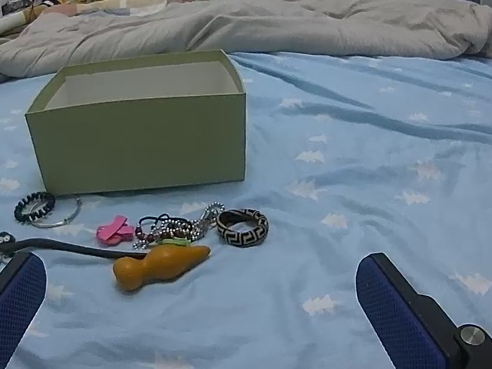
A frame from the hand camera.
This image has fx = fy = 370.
Moving the green box near (146, 122) over to the jewelry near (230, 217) requires a horizontal shift in the frame to the right.
The answer for where the jewelry is vertically in the image relative to the green box near (146, 122) is down.
